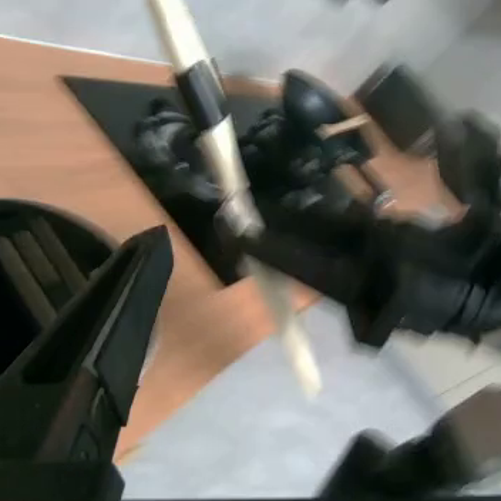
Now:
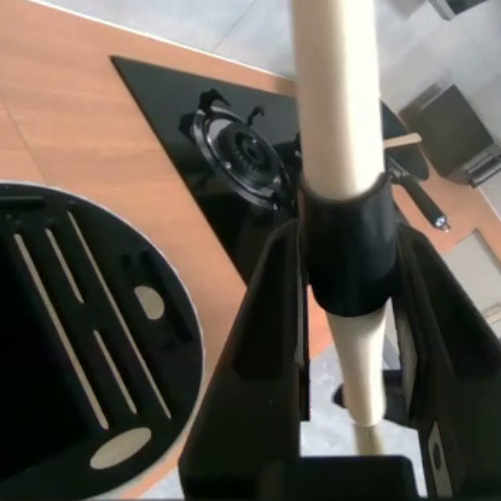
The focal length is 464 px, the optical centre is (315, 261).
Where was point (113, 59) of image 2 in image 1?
[64, 79]
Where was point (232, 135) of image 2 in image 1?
[185, 137]
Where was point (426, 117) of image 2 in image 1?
[377, 97]
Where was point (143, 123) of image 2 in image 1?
[99, 135]
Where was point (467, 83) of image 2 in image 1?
[414, 60]
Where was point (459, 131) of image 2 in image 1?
[409, 108]
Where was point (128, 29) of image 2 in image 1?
[77, 48]
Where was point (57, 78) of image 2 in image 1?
[16, 104]
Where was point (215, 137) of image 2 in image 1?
[169, 140]
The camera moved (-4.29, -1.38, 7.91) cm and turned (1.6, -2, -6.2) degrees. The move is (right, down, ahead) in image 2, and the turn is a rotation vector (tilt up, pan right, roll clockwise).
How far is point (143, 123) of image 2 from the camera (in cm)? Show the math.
Match in image 1: (99, 135)
Lens distortion: small
Without the rotation = (99, 135) rotated by (-1.6, 2, 6.2) degrees = (134, 129)
Parallax in x = 134 - 143 = -9 px, too small to triangulate
Estimated depth: about 61.9 cm
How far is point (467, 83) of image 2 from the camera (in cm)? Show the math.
Match in image 1: (414, 60)
Lens distortion: small
Without the rotation = (414, 60) rotated by (-1.6, 2, 6.2) degrees = (450, 86)
Parallax in x = 450 - 467 = -17 px
Pixels from centre = 450 - 315 = 135 px
Depth = (focal length * move right - pixels from centre * move ahead) / parallax = (464 * (-4.29) - 135 * 7.91) / (-17) = (-1990.56 - 1067.85) / (-17) = -3058.41 / (-17) = 179.9 cm
